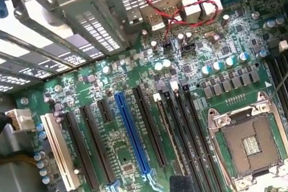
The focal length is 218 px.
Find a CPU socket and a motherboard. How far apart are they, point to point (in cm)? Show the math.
CPU socket: pixel (252, 146), depth ≈ 23.2 cm
Motherboard: pixel (124, 152), depth ≈ 24.0 cm
Offset in the image plane ≈ 13.8 cm
Depth offset = 24.0 - 23.2 = 0.8 cm
Total distance = sqrt(offset in the image plane^2 + depth offset^2) = sqrt(13.8^2 + 0.8^2) = 13.8 cm
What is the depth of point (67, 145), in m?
0.240
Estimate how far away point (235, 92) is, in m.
0.232
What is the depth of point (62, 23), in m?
0.149
